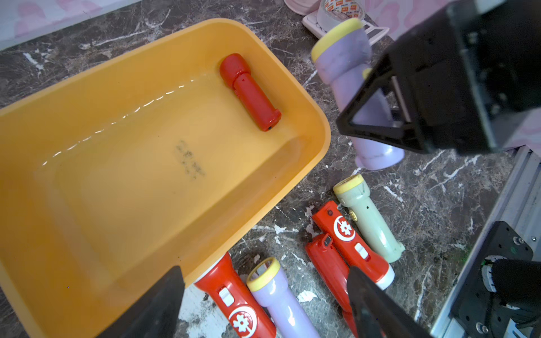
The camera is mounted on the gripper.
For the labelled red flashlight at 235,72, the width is 0.036 m.
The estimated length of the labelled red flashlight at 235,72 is 0.128 m.
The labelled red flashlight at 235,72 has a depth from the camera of 0.297 m.
